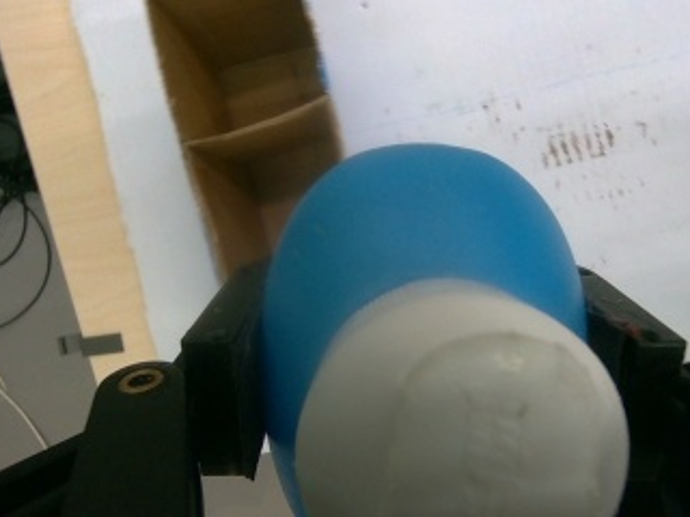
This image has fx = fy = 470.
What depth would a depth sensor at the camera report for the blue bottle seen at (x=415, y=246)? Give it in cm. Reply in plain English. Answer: 7 cm, roughly.
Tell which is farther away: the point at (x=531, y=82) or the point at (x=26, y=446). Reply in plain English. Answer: The farther one is the point at (x=26, y=446).
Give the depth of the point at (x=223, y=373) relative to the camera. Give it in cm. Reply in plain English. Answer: 7 cm.
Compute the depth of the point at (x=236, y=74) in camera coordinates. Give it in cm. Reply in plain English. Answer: 44 cm.
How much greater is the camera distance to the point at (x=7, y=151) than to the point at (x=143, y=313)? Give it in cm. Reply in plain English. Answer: By about 65 cm.
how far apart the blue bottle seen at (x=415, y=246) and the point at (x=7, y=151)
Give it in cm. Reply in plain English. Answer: My estimate is 136 cm.
